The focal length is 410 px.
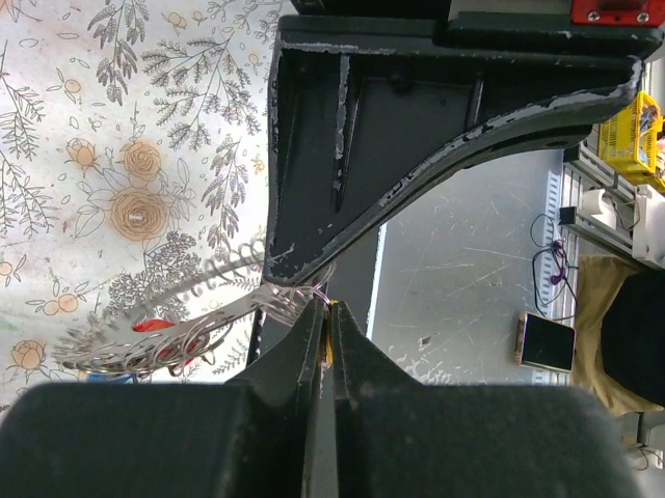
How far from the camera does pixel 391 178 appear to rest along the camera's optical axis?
0.129 metres

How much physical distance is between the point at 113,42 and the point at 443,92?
0.933 ft

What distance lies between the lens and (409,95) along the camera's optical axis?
0.409 feet

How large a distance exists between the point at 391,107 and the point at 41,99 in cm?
26.6

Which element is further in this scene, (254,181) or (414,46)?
(254,181)

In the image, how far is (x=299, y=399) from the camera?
0.203 feet

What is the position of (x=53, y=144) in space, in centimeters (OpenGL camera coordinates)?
(-19.2, 7.5, -27.3)

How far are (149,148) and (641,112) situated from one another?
341.5 cm

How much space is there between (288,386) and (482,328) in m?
0.520

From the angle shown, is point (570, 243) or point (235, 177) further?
point (570, 243)

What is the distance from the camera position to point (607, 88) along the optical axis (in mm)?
99

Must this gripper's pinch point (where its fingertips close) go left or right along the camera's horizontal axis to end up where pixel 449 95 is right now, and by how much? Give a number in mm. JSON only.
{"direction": "right", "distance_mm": 38}

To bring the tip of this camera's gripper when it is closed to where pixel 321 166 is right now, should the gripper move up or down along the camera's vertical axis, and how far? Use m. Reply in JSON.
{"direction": "up", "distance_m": 0.048}

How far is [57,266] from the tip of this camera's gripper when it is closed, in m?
0.223

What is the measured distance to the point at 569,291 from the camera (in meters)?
0.687

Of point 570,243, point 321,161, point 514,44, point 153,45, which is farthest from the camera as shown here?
point 570,243

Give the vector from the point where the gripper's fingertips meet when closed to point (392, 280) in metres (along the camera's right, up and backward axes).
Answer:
(0.067, -0.011, -0.299)

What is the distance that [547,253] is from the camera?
64.8 cm

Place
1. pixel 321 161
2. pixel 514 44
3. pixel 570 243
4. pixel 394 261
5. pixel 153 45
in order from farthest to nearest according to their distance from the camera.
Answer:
pixel 570 243
pixel 394 261
pixel 153 45
pixel 321 161
pixel 514 44

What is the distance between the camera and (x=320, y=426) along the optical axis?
389 mm

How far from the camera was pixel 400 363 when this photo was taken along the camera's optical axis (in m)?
0.452

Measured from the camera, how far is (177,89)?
12.68 inches

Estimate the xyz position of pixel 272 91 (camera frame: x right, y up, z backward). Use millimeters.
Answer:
(-19, 51, -126)

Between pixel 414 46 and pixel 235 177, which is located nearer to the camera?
pixel 414 46

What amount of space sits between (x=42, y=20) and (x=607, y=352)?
3.524ft

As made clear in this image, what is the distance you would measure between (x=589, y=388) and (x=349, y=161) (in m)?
1.009

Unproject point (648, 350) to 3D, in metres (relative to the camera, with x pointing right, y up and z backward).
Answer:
(0.632, -0.193, -0.805)
